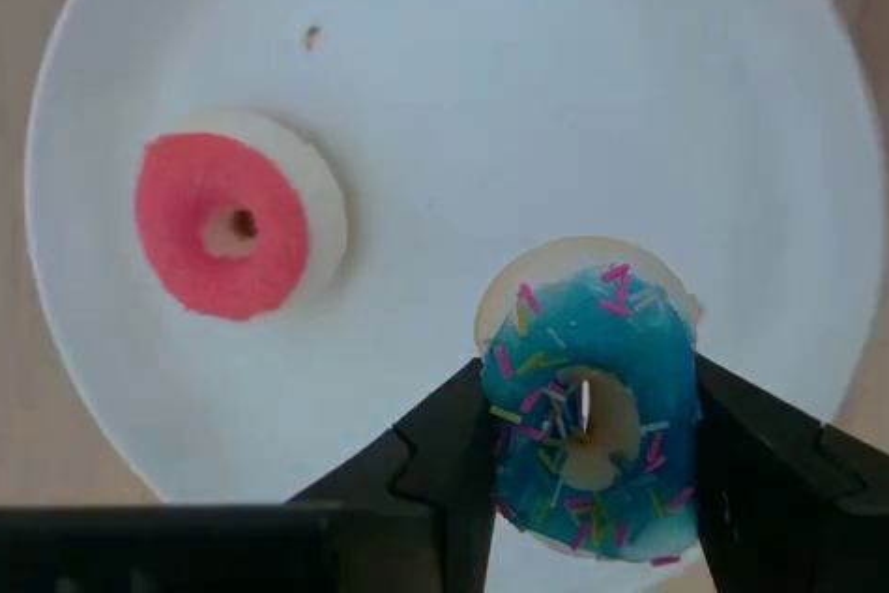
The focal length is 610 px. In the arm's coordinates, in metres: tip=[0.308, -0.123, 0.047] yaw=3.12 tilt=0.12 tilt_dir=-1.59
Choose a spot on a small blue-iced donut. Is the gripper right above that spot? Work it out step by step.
Small blue-iced donut: at (592, 419)
Spot straight below the gripper: (579, 367)
Error right in the picture ≈ 0.000 m
Error up in the picture ≈ 0.000 m
Picture right, in the arm's axes = (cos(yaw), sin(yaw)) = (cos(3.12), sin(3.12)) = (-1.000, 0.022)
Picture up, in the arm's axes = (-sin(yaw), cos(yaw)) = (-0.022, -1.000)
Move = error right × picture right + error up × picture up = 0.000 × (-1.000, 0.022) + 0.000 × (-0.022, -1.000) = (0.000, 0.000) m
New position = tip + move = (0.308, -0.123) + (0.000, 0.000) = (0.308, -0.123) m
Distance to move = √(0.000² + 0.000²) = 0.000 m
Lined up (within 0.02 m)? 0.000 < 0.02, so yes
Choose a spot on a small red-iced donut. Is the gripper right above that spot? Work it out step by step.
Small red-iced donut: at (240, 221)
Spot straight below the gripper: (579, 367)
Error right in the picture ≈ -0.076 m
Error up in the picture ≈ 0.021 m
Picture right, in the arm's axes = (cos(yaw), sin(yaw)) = (cos(3.12), sin(3.12)) = (-1.000, 0.022)
Picture up, in the arm's axes = (-sin(yaw), cos(yaw)) = (-0.022, -1.000)
Move = error right × picture right + error up × picture up = -0.076 × (-1.000, 0.022) + 0.021 × (-0.022, -1.000) = (0.076, -0.023) m
New position = tip + move = (0.308, -0.123) + (0.076, -0.023) = (0.384, -0.146) m
Distance to move = √(0.076² + (-0.023)²) = 0.079 m
Lined up (within 0.02 m)? 0.079 ≥ 0.02, so no
